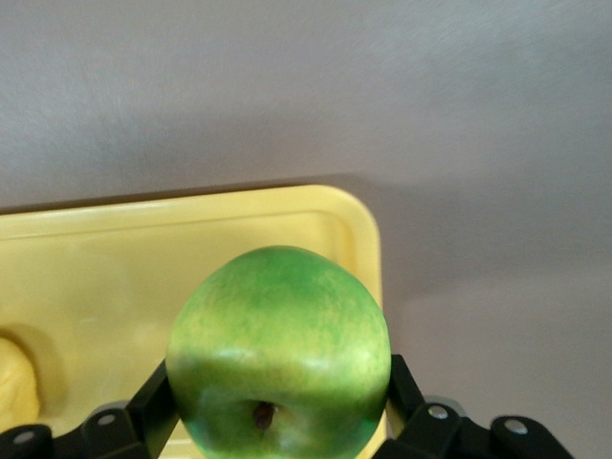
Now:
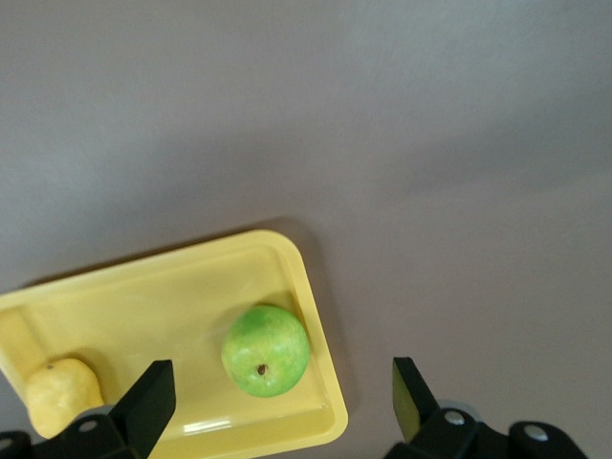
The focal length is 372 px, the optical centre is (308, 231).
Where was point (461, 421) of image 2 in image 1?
on the gripper
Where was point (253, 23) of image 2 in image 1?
out of view
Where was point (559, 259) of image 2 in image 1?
out of view
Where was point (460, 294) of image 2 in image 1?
[571, 322]
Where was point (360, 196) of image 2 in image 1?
[470, 158]
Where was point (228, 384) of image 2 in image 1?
hidden
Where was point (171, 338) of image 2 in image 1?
[151, 327]
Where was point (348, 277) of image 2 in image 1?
[423, 277]
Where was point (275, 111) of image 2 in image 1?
out of view
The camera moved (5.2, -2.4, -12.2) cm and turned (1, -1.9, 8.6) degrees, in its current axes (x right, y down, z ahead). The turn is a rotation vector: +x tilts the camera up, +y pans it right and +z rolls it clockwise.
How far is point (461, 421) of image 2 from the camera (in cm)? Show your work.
Same point in image 1: it moves with the camera, so can't triangulate
Depth by eye ≈ 10.2 cm
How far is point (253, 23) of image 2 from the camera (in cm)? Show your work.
Same point in image 1: out of view, so can't triangulate
Depth by eye ≈ 29.8 cm
